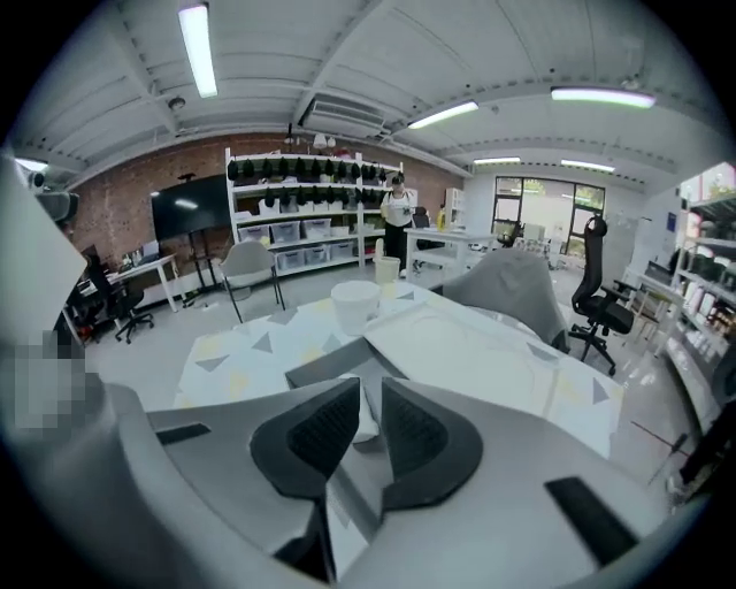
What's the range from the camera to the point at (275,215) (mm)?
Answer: About 2246 millimetres
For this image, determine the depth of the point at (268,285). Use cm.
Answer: About 252.9 centimetres
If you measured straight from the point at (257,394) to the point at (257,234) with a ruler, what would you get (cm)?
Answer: About 256.8 centimetres
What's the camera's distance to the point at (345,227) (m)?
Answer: About 2.943 metres
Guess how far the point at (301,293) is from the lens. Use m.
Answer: About 2.275 metres
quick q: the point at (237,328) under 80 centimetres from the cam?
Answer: Yes
